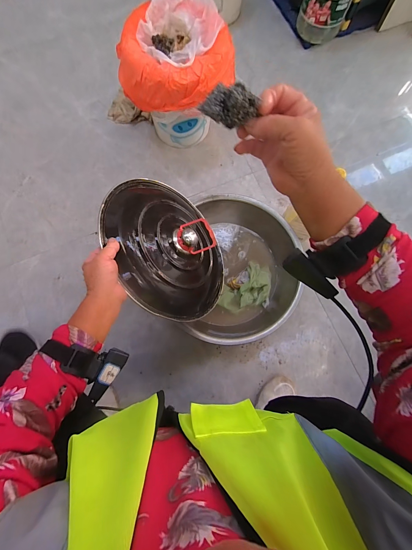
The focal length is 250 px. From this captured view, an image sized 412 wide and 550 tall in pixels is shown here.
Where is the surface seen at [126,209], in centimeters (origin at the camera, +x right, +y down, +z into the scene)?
(-15.4, -12.7, 48.0)

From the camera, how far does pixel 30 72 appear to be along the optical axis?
87.8cm

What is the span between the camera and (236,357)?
2.241ft

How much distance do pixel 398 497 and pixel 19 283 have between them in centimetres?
87.1

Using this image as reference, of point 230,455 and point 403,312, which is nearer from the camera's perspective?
point 230,455

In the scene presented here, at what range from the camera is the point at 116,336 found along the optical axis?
684 mm

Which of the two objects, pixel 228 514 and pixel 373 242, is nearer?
pixel 228 514

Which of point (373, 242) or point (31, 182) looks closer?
point (373, 242)

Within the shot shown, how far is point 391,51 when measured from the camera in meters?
0.95

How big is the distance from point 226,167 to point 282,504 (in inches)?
32.35

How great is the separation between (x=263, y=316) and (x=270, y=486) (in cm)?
51.3

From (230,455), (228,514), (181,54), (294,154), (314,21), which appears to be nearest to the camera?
(228,514)

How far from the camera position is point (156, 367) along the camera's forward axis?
0.67 meters

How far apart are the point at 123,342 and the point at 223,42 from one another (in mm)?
786

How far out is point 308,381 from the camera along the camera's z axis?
2.221 ft

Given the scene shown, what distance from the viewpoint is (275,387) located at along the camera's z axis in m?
0.63

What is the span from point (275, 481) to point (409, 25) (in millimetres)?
1553

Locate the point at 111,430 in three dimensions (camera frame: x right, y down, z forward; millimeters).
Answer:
(-91, 149, 238)

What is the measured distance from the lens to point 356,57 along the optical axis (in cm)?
92.0

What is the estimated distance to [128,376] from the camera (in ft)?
2.19

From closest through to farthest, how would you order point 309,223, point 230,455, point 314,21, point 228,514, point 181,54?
point 228,514 < point 230,455 < point 309,223 < point 181,54 < point 314,21

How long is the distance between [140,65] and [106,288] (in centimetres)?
52.9

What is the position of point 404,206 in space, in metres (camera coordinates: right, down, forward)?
(0.623, -0.214, 0.779)
